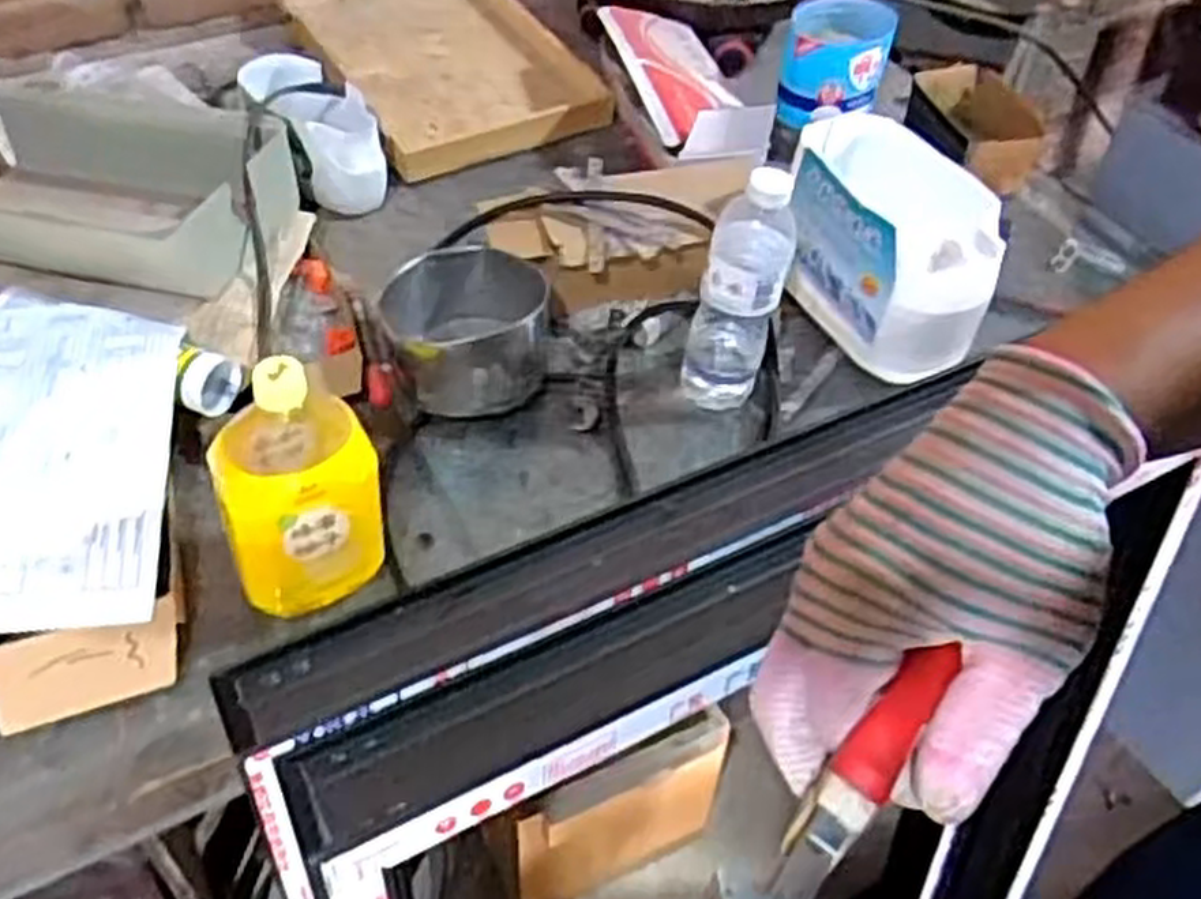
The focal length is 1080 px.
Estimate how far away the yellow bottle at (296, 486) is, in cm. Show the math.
Opposite edges: (263, 359), (332, 605)
Actual size ≈ 16.7 cm
Size in pixels = sqrt((332 - 263)^2 + (605 - 359)^2) = 255 px
Distance = focal length * actual size / size in pixels = 1080 * 16.7 / 255 = 70.7 cm
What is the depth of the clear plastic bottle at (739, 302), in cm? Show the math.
Opposite edges: (771, 164), (709, 410)
Actual size ≈ 19.6 cm
Size in pixels = sqrt((771 - 709)^2 + (410 - 164)^2) = 254 px
Distance = focal length * actual size / size in pixels = 1080 * 19.6 / 254 = 83.3 cm
